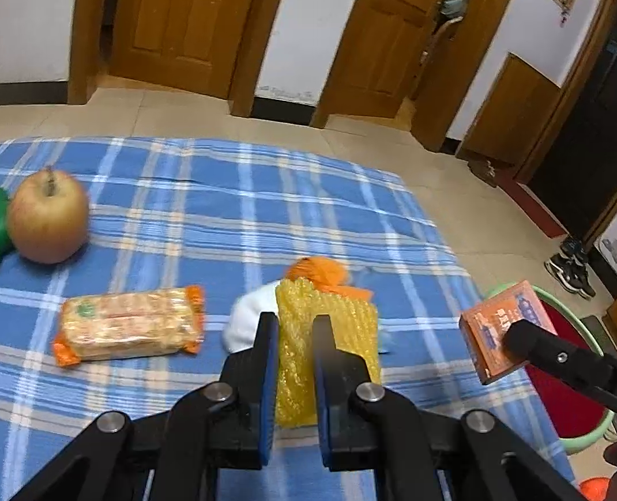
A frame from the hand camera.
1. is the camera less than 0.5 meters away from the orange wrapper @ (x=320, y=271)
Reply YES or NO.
YES
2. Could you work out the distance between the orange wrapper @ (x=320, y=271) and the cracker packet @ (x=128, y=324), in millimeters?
roughly 147 millimeters
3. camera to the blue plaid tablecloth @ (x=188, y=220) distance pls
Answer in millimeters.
roughly 299 millimeters
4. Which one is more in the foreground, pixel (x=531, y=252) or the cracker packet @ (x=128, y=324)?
the cracker packet @ (x=128, y=324)
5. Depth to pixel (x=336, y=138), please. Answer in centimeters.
roughly 189.0 centimeters
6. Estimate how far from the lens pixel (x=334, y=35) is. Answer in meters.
roughly 1.546 meters
